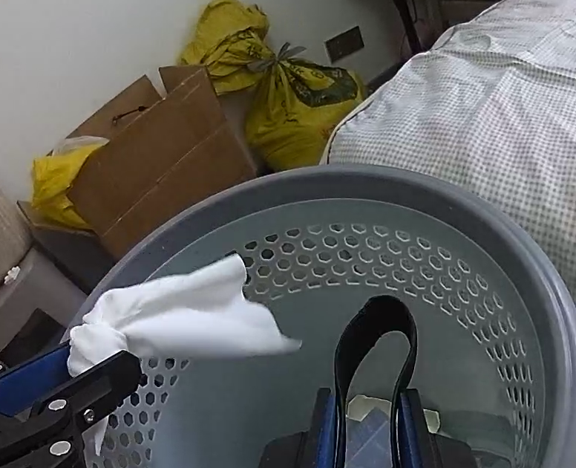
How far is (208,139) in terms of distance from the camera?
100.4cm

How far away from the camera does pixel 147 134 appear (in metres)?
0.890

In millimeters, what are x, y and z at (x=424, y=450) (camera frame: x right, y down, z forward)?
(27, 44, 83)

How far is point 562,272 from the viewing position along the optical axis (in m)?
0.320

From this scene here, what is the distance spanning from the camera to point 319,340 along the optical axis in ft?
1.113

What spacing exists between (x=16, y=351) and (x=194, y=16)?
95.6cm

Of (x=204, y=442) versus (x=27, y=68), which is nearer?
(x=204, y=442)

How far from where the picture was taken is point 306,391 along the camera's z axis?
0.368 meters

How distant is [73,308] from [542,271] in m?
0.908

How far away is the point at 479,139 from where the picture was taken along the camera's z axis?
1.373 ft

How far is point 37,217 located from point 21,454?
879 mm

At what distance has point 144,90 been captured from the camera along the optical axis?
1.145m

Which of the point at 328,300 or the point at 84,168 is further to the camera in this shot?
the point at 84,168

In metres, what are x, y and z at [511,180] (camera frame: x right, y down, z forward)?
(0.196, -0.051, 0.369)

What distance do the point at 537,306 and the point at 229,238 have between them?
19.1cm

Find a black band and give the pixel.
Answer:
(359, 348)

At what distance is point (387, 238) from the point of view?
267 millimetres

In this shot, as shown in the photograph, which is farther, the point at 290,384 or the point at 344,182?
the point at 290,384
